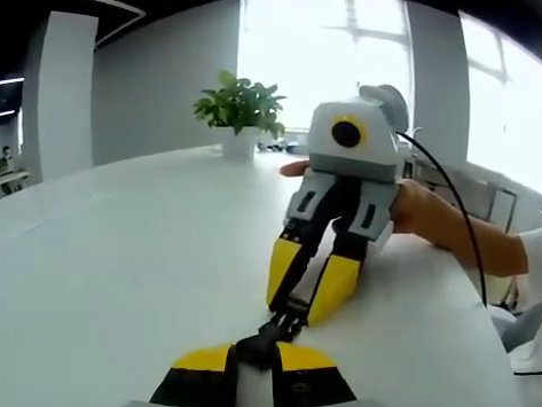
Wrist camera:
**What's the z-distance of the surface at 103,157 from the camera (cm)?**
Approximately 280cm

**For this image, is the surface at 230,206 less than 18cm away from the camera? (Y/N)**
N

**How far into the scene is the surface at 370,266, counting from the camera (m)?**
Approximately 0.21m

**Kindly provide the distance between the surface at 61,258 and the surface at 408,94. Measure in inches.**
Approximately 104in

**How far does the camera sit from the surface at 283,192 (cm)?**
Approximately 46cm

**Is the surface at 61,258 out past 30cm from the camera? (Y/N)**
N

